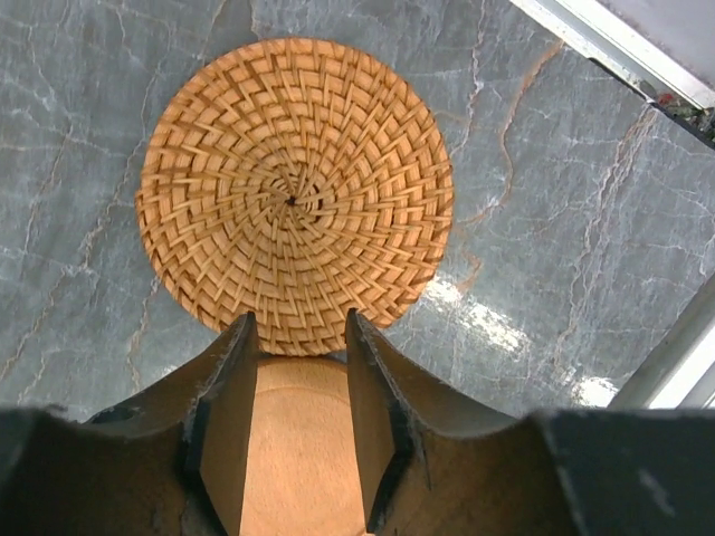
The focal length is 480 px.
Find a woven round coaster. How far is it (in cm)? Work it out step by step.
Position in the image: (294, 198)
Endpoints: (154, 134), (441, 255)
Size in the image = sqrt((441 - 154)^2 + (255 - 134)^2) = 311 px
Actual size: about 10.6 cm
Distance from the camera = focal length * actual size / size in the image = 480 * 10.6 / 311 = 16.4 cm
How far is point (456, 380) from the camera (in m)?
0.181
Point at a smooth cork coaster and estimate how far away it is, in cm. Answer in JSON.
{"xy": [301, 488], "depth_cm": 18.0}
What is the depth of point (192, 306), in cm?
16.9
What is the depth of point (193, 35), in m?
0.160
